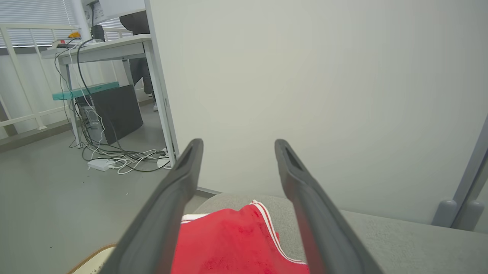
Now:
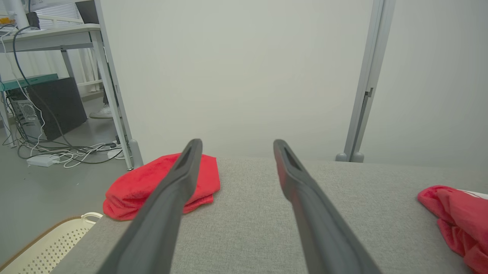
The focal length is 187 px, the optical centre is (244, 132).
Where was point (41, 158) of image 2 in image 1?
[100, 162]
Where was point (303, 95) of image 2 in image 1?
[399, 117]
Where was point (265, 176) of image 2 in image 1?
hidden
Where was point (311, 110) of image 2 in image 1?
[410, 137]
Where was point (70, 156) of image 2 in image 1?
[124, 163]
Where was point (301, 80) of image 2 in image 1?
[398, 96]
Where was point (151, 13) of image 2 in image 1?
[203, 17]
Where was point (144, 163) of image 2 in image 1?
hidden
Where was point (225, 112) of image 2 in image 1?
[285, 133]
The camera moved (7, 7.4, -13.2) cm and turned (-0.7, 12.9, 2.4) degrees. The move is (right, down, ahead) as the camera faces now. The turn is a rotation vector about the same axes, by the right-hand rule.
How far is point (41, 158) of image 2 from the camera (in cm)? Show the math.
Match in image 1: (100, 162)
Lens distortion: too large to triangulate
Depth by eye ~ 118.7 cm
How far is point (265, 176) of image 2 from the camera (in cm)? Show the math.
Match in image 1: hidden, so can't triangulate
Depth by eye ~ 41.9 cm
